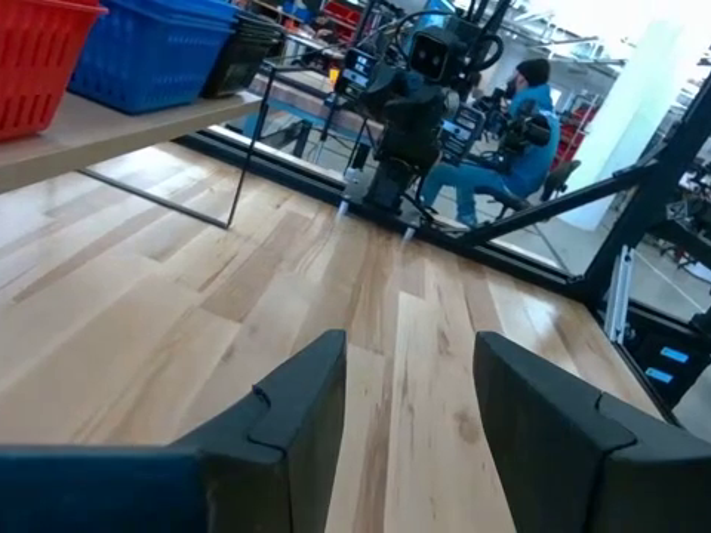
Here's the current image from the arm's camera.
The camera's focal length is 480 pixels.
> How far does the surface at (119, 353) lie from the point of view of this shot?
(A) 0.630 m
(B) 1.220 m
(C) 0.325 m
C
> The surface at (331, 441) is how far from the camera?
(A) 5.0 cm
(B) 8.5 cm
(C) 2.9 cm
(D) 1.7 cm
B
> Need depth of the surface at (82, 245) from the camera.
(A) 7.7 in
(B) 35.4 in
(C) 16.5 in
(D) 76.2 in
C
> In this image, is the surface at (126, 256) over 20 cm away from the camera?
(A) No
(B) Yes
B
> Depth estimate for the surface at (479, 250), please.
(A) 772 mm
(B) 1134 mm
A
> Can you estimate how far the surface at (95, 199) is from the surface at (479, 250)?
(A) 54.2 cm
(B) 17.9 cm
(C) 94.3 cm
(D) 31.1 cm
A
